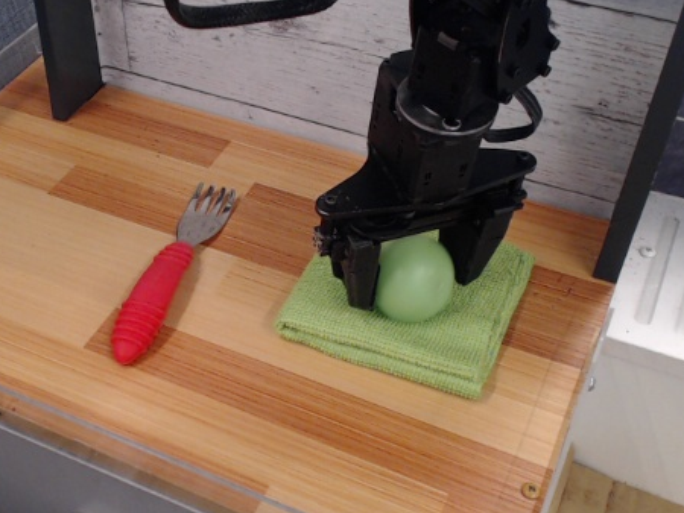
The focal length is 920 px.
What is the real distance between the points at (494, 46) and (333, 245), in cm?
11.2
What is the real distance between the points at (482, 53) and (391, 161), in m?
0.079
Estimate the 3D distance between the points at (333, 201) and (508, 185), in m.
0.084
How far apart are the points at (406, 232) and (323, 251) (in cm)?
4.0
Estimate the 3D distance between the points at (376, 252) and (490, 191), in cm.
6.1
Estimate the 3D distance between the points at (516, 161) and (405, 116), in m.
0.075
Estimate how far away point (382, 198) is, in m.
0.394
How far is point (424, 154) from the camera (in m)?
0.370
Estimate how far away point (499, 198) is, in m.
0.415
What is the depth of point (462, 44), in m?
0.333
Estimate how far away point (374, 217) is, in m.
0.412
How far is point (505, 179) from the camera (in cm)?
40.6
